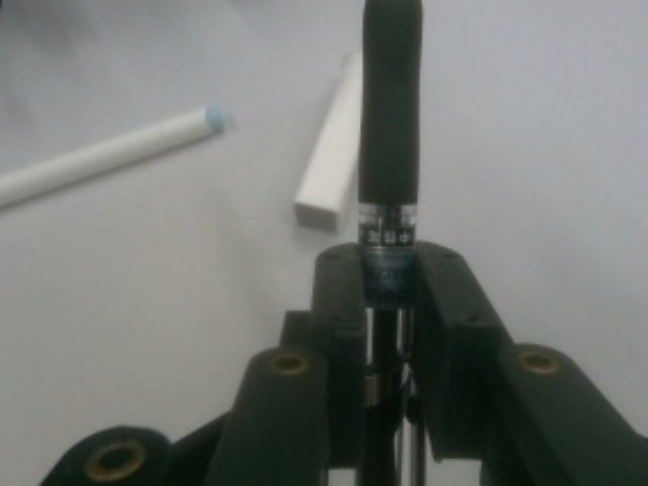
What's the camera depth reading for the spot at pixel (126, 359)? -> 18.5 cm
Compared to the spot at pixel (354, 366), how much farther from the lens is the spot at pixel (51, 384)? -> 11.3 cm
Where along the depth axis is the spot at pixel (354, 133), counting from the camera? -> 20.9 cm
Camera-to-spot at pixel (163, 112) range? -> 24.7 cm
